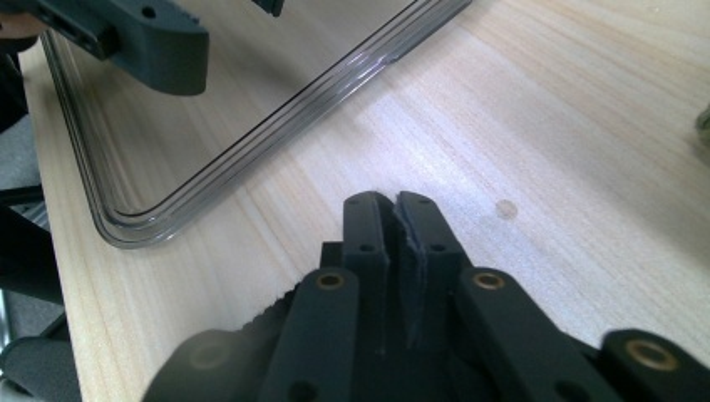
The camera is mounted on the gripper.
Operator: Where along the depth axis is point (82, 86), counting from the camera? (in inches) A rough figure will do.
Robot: 8
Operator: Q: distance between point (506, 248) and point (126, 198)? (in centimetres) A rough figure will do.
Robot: 15
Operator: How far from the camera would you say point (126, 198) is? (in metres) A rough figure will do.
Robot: 0.15
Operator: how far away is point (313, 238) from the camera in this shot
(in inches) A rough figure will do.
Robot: 5
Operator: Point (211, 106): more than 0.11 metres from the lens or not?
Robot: yes
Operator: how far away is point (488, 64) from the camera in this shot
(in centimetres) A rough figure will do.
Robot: 13
